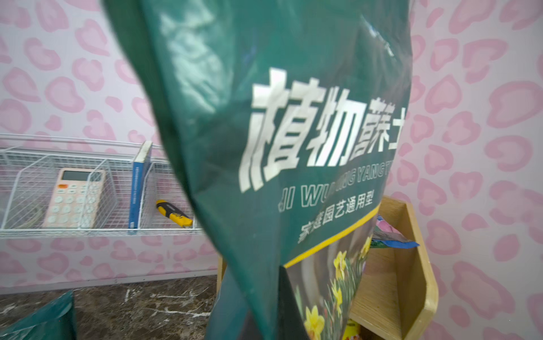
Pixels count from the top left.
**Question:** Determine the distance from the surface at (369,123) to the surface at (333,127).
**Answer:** 0.038 metres.

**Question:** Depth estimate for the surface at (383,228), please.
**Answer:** 0.331 metres.

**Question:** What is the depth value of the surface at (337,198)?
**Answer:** 0.117 metres.

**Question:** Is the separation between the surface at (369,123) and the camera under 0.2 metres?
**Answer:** Yes.

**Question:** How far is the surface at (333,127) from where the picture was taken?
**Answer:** 0.089 metres.

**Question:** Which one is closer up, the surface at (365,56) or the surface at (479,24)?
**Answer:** The surface at (365,56).

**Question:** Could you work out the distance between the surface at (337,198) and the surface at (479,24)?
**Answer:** 0.527 metres.

